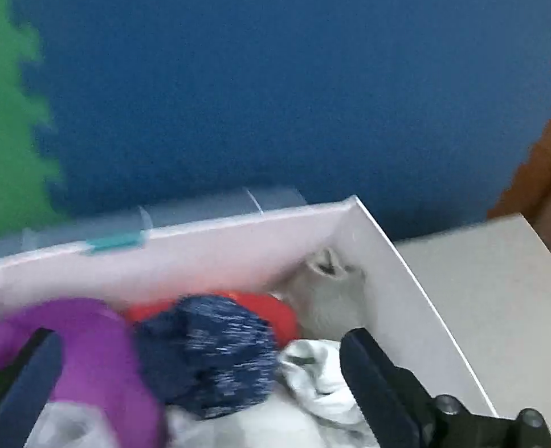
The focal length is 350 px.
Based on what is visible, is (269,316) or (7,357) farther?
(269,316)

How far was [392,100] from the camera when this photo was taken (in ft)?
1.447

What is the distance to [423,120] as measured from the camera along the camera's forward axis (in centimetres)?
49.1

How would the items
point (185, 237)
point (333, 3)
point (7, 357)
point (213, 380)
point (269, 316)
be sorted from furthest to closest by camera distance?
point (333, 3) > point (269, 316) > point (185, 237) > point (213, 380) > point (7, 357)

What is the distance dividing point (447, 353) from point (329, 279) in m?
0.105

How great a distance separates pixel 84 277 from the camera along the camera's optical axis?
18.8 cm

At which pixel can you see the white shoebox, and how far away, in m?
[393, 279], 0.237 m

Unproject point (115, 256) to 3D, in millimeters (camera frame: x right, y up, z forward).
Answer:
(-94, -19, 192)

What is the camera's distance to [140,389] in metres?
0.173

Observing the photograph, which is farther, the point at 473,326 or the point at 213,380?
the point at 473,326

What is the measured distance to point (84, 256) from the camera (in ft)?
0.593

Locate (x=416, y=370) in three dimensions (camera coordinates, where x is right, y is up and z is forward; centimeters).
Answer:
(10.4, -10.0, 21.9)

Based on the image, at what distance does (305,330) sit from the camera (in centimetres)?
26.0

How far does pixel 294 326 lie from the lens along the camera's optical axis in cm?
26.1

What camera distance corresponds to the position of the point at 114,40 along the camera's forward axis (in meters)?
0.261

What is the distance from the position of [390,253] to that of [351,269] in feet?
0.140

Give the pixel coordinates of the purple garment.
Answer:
(91,347)

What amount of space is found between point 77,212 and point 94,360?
280 mm

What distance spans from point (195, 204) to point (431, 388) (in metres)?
0.304
